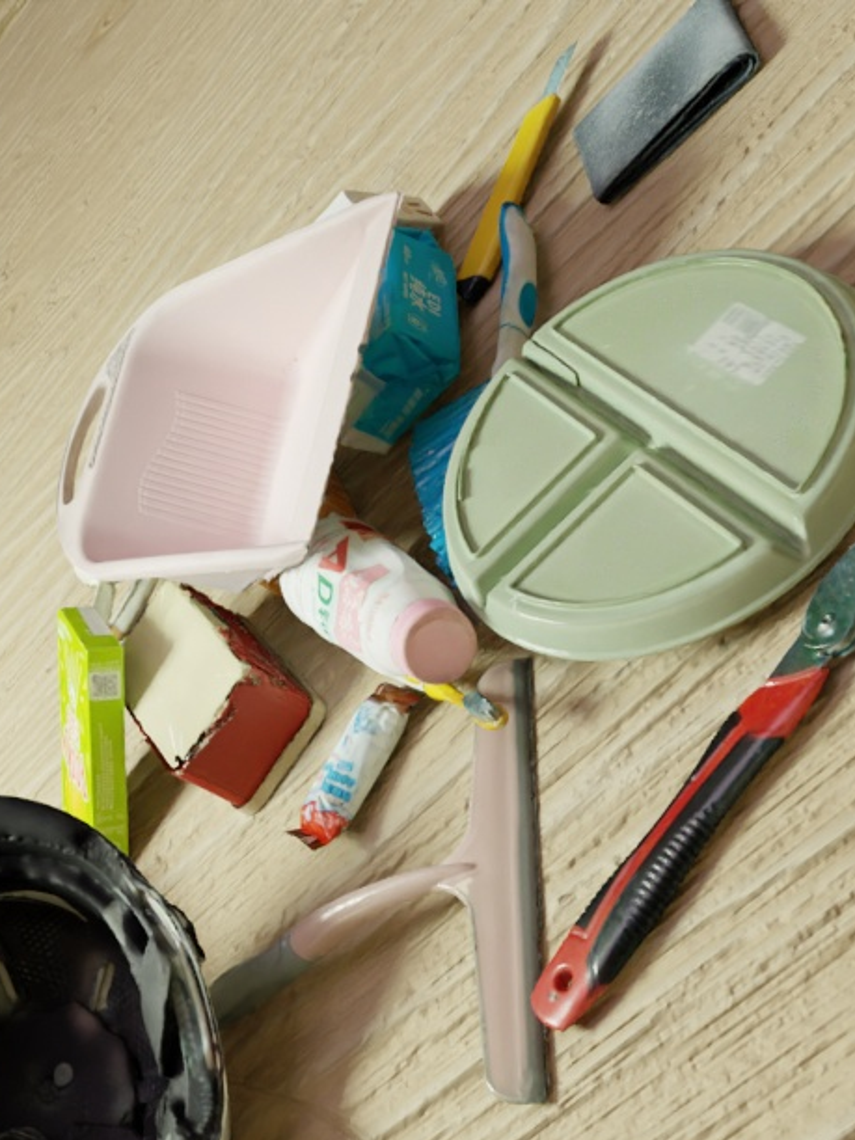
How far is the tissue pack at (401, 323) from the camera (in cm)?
108.9
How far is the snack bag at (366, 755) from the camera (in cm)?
92.8
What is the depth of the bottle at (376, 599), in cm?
92.0
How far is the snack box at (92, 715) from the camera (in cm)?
111.1
